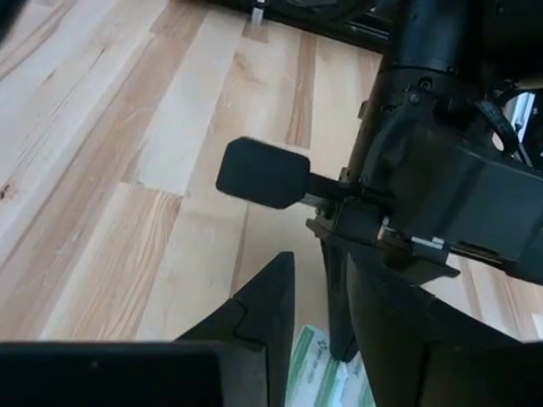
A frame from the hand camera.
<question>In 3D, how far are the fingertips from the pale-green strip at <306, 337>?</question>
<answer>Approx. 0.120 m</answer>
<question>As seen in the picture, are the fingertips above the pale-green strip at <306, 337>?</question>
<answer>Yes</answer>
